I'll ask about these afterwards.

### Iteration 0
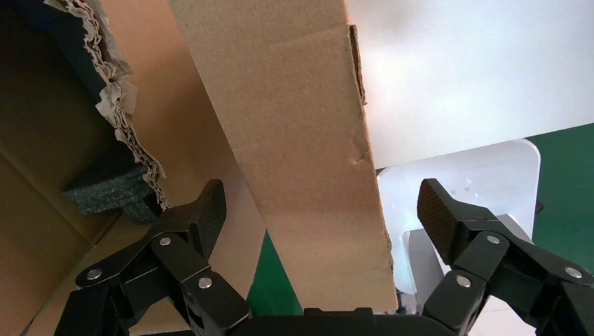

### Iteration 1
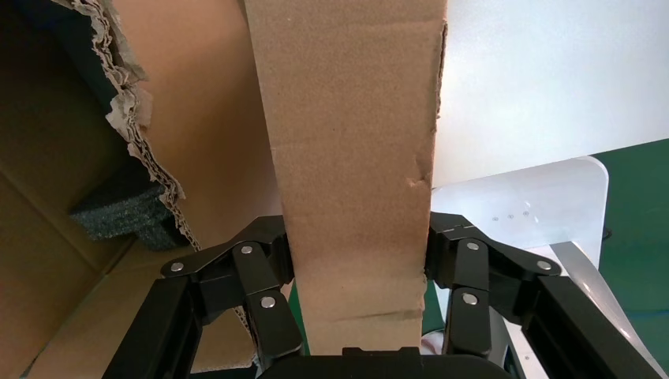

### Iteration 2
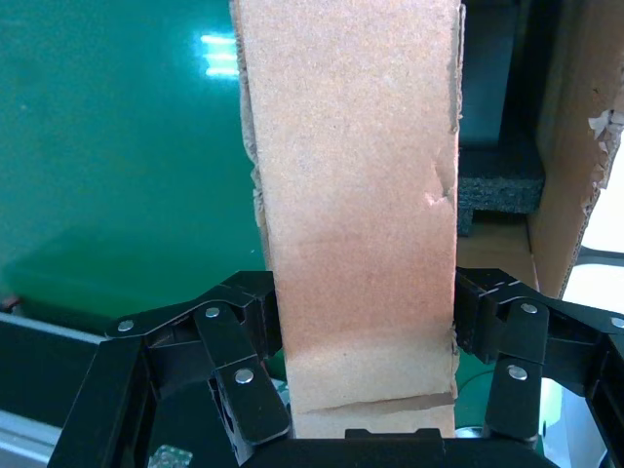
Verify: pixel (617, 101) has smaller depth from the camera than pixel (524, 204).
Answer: yes
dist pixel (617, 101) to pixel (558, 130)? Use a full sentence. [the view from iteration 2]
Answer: The distance from pixel (617, 101) to pixel (558, 130) is 0.135 m.
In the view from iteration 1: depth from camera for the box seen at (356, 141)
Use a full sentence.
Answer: The z-distance from the camera to the box seen at (356, 141) is 0.115 m.
